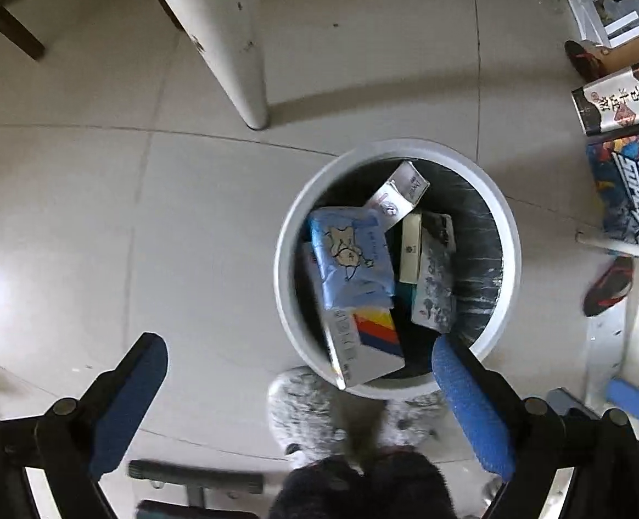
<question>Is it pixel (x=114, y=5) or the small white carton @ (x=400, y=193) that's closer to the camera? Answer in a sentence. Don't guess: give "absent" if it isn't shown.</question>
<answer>When pixel (x=114, y=5) and the small white carton @ (x=400, y=193) are compared by distance to the camera, the closer is the small white carton @ (x=400, y=193).</answer>
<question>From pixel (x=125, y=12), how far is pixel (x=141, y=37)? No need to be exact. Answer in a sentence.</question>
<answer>Measured in 3D, the distance from pixel (x=125, y=12) to pixel (x=141, y=37) is 0.10 meters.</answer>
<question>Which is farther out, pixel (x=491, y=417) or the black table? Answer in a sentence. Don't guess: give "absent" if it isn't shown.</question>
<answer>absent</answer>
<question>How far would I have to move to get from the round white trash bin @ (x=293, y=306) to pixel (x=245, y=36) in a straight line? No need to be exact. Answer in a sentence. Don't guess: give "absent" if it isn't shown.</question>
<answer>The direct distance between the round white trash bin @ (x=293, y=306) and pixel (x=245, y=36) works out to 0.23 meters.</answer>
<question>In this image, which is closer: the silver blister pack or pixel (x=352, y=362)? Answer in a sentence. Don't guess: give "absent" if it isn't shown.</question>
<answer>In the comparison between the silver blister pack and pixel (x=352, y=362), the closer to the camera is pixel (x=352, y=362).</answer>
